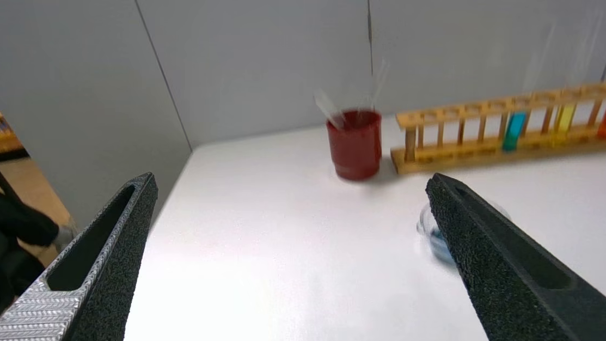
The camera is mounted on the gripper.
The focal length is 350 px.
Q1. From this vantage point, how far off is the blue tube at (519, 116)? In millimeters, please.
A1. 475 mm

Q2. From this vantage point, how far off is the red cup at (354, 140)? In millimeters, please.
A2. 506 mm

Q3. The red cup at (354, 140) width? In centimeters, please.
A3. 7 cm

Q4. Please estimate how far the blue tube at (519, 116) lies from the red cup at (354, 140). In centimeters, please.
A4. 22 cm

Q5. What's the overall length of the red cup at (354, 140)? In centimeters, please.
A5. 11 cm

